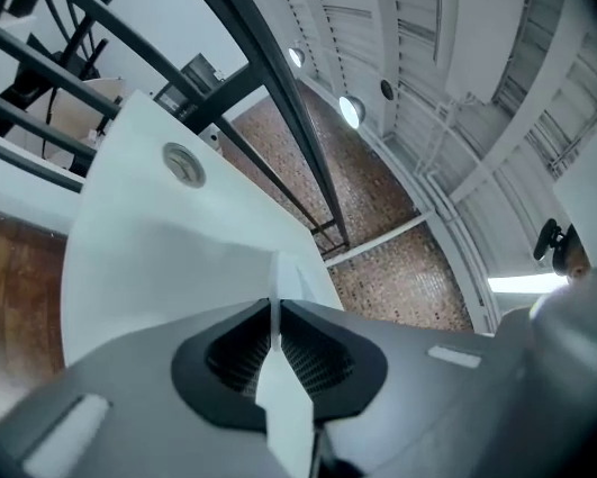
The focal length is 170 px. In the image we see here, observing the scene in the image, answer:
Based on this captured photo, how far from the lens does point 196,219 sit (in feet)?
0.540

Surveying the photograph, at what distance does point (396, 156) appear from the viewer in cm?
325.9

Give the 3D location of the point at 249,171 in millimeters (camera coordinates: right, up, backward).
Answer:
(-1363, 1882, -4322)

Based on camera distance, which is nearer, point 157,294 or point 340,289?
point 157,294

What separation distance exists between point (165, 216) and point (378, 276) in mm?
3283

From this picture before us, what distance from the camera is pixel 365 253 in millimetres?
3083

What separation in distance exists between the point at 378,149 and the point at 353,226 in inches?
73.76

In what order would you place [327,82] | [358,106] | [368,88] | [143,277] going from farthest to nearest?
[327,82], [368,88], [358,106], [143,277]

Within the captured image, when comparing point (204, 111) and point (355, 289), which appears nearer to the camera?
point (204, 111)

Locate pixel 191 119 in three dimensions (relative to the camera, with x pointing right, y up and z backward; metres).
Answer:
(-0.278, 0.313, -0.325)

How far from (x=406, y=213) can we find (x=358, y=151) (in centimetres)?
174.8

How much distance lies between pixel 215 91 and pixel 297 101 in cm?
23.0

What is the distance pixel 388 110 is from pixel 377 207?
1.887 m

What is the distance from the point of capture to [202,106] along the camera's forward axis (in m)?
0.307

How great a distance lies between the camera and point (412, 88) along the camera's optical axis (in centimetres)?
188.6

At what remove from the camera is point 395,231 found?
2914mm

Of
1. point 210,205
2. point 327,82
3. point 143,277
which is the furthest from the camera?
point 327,82

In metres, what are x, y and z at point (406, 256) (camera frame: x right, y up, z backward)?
(1.939, -0.356, -2.857)

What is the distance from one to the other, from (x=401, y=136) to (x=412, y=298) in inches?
126.35

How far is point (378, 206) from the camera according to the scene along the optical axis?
3.193 metres

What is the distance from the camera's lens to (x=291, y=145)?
13.391ft

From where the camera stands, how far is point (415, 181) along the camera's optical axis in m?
2.854

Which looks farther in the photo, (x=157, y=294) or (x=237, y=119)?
(x=237, y=119)
